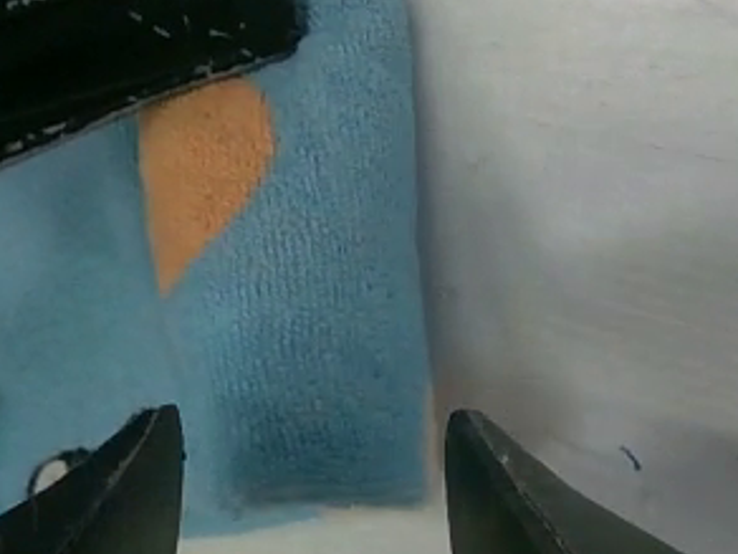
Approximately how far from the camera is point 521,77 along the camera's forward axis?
0.187m

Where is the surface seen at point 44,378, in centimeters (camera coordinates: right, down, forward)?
(-8.0, 2.5, 24.0)

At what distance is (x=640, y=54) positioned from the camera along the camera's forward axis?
0.174m

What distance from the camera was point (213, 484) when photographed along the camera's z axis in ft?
0.619

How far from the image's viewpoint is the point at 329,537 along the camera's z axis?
0.742ft

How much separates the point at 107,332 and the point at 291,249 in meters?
0.070

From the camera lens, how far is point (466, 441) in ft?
0.447

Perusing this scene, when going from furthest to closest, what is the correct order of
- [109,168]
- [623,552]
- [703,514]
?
[109,168]
[703,514]
[623,552]

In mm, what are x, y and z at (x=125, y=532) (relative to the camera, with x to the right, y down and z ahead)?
(-26, 27, 104)

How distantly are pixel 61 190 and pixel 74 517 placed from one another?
0.145 meters

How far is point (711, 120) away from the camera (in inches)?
6.67

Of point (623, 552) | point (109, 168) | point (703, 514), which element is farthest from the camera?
point (109, 168)

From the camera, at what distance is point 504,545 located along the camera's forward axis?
0.345ft

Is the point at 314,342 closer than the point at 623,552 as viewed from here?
No

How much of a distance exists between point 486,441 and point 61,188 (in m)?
0.139

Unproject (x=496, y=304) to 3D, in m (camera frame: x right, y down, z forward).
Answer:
(0.025, 0.006, 0.195)

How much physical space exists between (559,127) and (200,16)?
0.068 m

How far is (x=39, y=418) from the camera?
242mm

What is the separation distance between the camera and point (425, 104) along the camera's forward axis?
0.653ft

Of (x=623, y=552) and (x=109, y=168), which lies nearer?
(x=623, y=552)

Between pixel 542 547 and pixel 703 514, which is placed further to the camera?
pixel 703 514

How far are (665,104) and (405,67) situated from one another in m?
0.048

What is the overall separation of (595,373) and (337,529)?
2.92 inches
